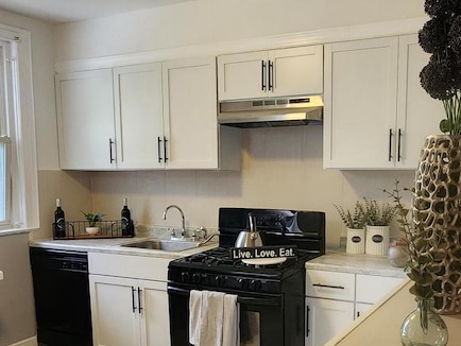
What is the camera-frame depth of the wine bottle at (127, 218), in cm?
402.3
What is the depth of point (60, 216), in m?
3.98
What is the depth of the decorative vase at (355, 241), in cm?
320.3
